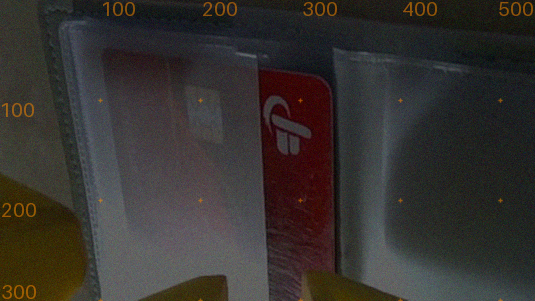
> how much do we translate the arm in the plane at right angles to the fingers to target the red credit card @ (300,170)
right 0.7 cm, up 1.6 cm
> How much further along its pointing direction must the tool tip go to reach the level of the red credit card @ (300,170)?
1.5 cm
